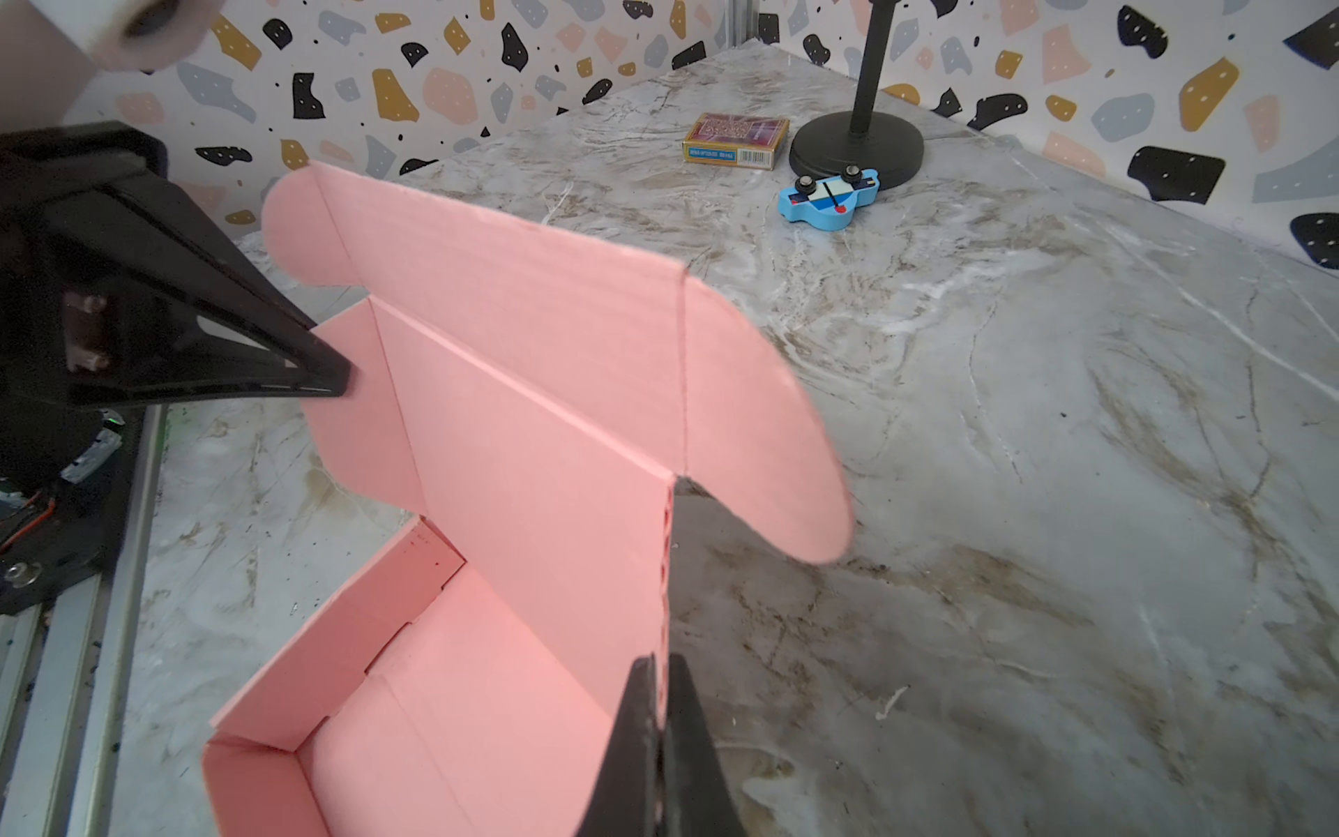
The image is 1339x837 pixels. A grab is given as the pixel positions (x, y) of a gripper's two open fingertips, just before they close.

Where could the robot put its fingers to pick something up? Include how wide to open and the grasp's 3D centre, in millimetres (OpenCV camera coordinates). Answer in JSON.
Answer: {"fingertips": [[772, 214], [884, 199]], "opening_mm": 89, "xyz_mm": [139, -158, 384]}

